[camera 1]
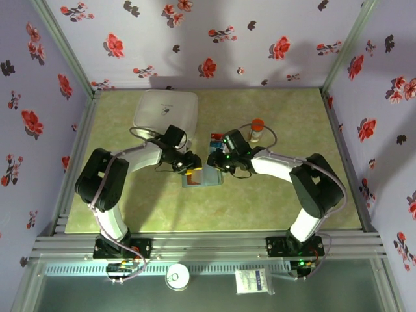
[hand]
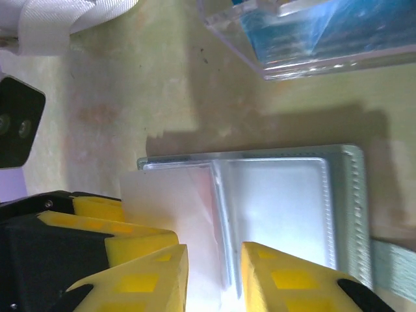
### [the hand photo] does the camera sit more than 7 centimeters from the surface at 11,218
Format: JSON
{"answer": true}

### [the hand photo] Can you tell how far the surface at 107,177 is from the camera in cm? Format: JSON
{"answer_cm": 25.8}

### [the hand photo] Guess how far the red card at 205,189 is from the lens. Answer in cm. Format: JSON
{"answer_cm": 15.3}

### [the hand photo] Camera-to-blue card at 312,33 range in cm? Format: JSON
{"answer_cm": 9.3}

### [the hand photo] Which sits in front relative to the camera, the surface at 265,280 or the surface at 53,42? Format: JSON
{"answer": "surface at 265,280"}

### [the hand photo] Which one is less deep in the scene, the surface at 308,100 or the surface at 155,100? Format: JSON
{"answer": "surface at 308,100"}

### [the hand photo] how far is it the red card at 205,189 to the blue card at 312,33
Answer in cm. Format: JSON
{"answer_cm": 9.8}

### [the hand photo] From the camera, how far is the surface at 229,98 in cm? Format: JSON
{"answer_cm": 14.3}

